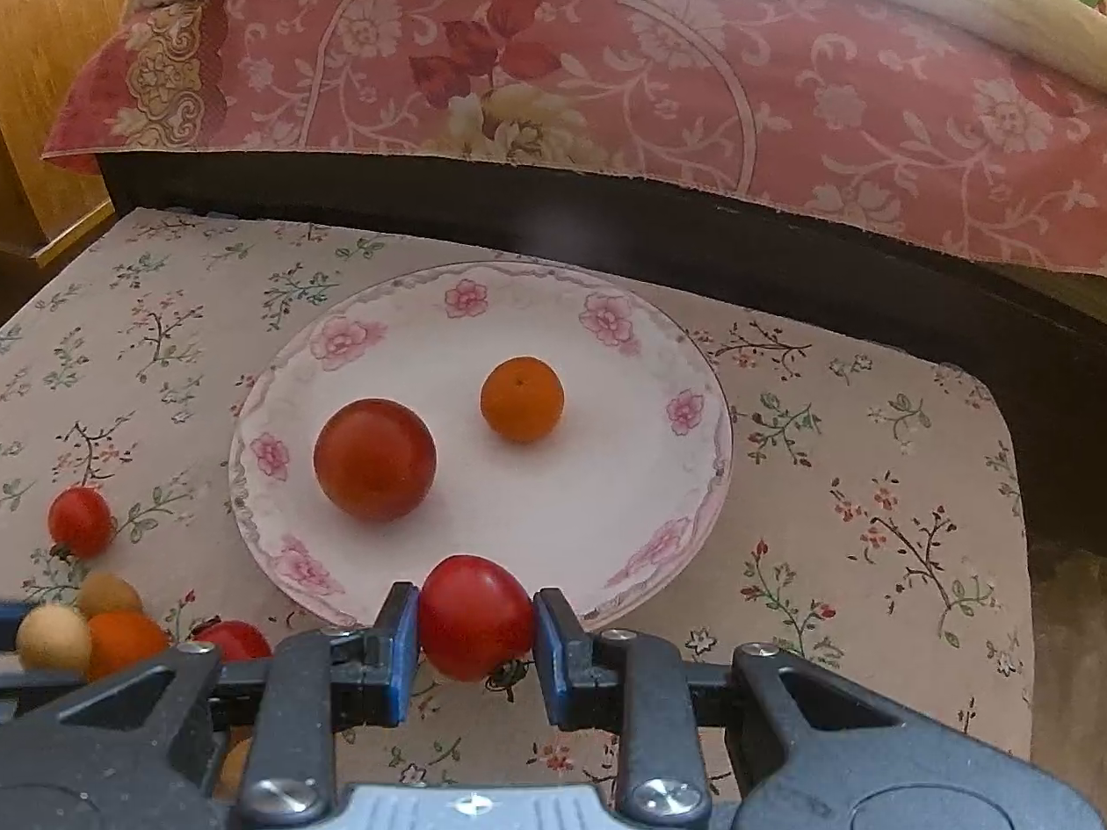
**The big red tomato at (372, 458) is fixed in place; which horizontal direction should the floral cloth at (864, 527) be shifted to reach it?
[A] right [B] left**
[B] left

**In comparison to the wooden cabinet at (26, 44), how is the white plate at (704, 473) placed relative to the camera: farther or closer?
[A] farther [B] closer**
[B] closer

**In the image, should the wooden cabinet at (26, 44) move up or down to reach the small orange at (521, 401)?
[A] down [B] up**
[A] down

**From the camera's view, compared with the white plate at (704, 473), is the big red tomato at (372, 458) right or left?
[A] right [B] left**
[B] left

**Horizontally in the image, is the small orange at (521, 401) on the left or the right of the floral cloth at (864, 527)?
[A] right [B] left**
[B] left

